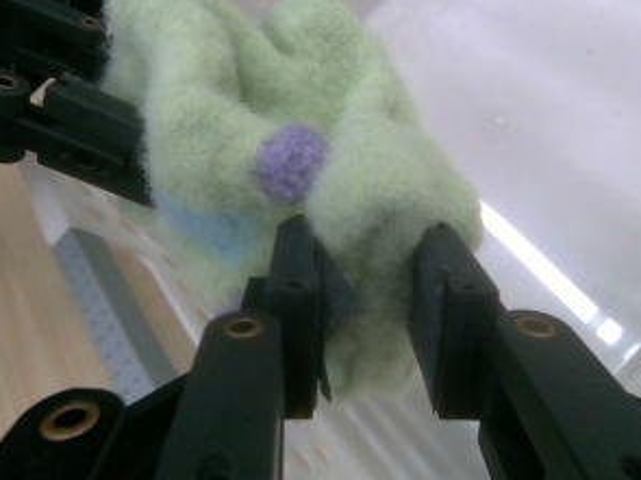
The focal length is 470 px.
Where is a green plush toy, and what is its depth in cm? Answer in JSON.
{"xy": [283, 133], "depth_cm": 9.1}
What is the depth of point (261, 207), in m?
0.093
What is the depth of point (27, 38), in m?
0.137
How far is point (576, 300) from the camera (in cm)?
16.4
